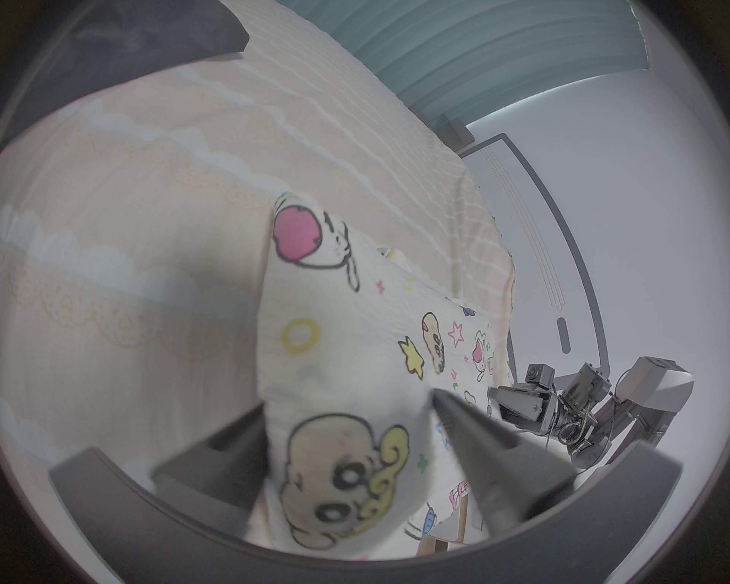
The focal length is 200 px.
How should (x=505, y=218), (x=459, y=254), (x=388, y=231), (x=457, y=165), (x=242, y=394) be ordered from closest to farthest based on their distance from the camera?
(x=242, y=394)
(x=388, y=231)
(x=459, y=254)
(x=457, y=165)
(x=505, y=218)

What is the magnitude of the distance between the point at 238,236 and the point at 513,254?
1081 millimetres

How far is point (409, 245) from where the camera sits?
0.228 meters

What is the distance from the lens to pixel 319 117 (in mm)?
170

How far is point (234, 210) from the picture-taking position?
8.8 centimetres

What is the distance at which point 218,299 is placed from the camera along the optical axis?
7.5cm

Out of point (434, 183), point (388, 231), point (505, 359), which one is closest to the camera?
point (388, 231)

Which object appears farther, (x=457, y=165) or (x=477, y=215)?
(x=457, y=165)

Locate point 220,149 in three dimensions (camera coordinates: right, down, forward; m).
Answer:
(-0.086, -0.085, 0.085)

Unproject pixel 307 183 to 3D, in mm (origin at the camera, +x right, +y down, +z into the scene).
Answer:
(-42, -80, 132)

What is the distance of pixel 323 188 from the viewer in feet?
0.471

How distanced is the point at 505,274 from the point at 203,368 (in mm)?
804

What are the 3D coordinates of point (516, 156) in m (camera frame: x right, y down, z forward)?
(0.909, -0.812, 0.842)

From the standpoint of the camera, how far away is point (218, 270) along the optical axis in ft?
0.253

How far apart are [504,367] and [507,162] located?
114.6 cm

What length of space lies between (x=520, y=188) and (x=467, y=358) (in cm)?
116.7

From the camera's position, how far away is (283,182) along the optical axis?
0.116m

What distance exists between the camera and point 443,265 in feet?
1.018

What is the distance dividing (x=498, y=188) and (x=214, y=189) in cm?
129.5

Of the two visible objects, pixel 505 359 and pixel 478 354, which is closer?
pixel 478 354

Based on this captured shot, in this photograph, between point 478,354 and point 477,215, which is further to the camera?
point 477,215

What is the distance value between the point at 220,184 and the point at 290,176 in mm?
52

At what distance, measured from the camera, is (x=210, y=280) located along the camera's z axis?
74mm
